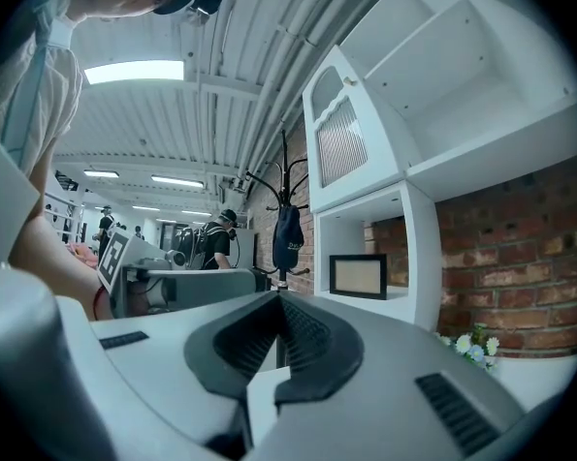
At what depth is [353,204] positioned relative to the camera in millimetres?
333

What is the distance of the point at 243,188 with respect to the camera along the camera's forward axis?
3152mm

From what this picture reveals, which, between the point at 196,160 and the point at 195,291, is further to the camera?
the point at 196,160

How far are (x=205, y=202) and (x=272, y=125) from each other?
2.986 metres

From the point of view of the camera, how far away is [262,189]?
97.90 inches

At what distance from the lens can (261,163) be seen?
215.1 cm

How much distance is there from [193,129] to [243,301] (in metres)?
2.661

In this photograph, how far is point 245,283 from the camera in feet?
0.365

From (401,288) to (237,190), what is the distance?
3422 millimetres

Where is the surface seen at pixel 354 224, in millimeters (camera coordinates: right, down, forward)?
(246, -22, 522)

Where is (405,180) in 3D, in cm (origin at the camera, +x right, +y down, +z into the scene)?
(21.4, -8.7, 21.8)

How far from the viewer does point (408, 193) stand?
0.706ft

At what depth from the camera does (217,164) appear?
8.916ft

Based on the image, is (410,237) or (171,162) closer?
(410,237)

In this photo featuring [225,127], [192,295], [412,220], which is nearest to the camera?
[192,295]

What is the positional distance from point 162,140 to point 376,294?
10.699 ft

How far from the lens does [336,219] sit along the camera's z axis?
471 mm

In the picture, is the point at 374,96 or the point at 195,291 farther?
the point at 374,96

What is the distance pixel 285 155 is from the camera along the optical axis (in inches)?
29.12

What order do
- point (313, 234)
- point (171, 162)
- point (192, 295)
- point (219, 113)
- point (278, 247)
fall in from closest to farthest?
point (192, 295)
point (278, 247)
point (313, 234)
point (219, 113)
point (171, 162)

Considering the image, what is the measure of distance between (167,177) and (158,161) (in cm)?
39.5

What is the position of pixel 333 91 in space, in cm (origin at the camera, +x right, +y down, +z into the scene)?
(15.7, -46.7, 36.6)

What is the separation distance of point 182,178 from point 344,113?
353.7cm
